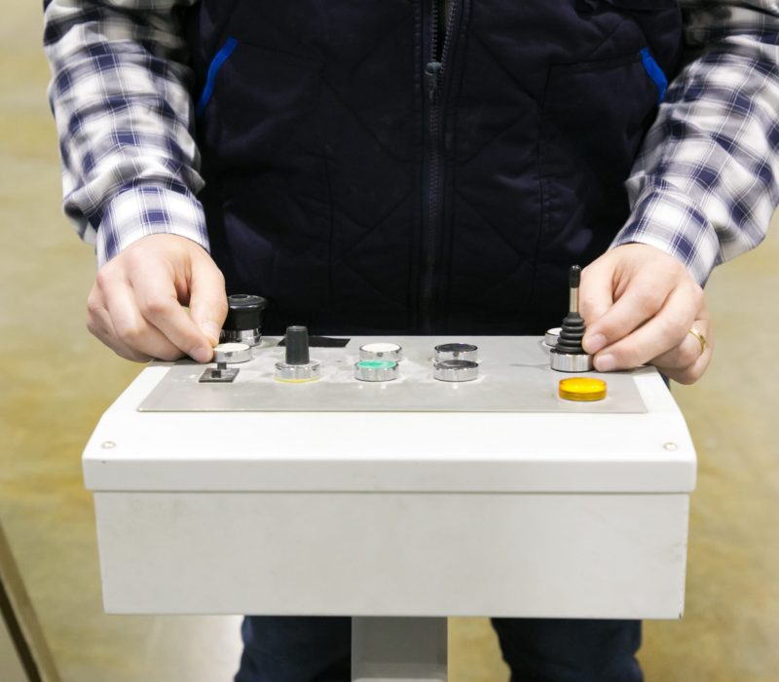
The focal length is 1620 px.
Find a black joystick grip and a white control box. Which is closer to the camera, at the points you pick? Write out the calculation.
Black joystick grip: pixel (572, 318), depth ≈ 117.3 cm
White control box: pixel (395, 488), depth ≈ 102.3 cm
Depths: 102.3 < 117.3
Closer: white control box
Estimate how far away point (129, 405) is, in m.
1.107
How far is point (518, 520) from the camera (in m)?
1.028
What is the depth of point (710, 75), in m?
1.368
